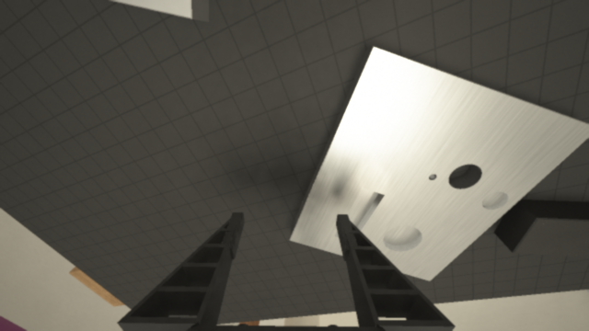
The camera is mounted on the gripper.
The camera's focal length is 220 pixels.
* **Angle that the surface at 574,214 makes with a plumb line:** 1 deg
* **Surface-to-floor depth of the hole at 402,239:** 7 millimeters
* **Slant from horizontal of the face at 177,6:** 0 deg
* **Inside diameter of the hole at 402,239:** 32 millimeters
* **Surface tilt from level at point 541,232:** 0 deg
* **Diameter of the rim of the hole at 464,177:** 21 millimeters
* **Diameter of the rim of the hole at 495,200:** 17 millimeters
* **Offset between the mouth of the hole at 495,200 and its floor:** 4 millimeters
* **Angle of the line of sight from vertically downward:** 30 deg
